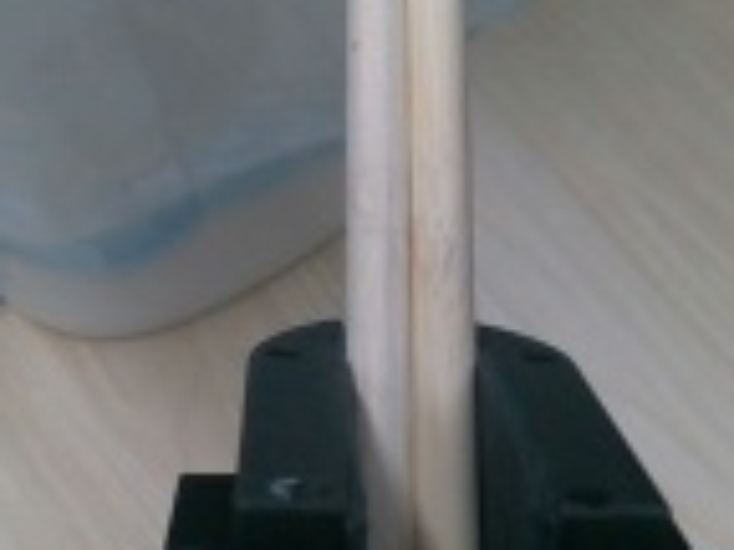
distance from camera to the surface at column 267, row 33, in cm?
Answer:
Close to 23 cm.
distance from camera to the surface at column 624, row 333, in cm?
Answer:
Close to 37 cm.
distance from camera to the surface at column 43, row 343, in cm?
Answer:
Close to 35 cm.
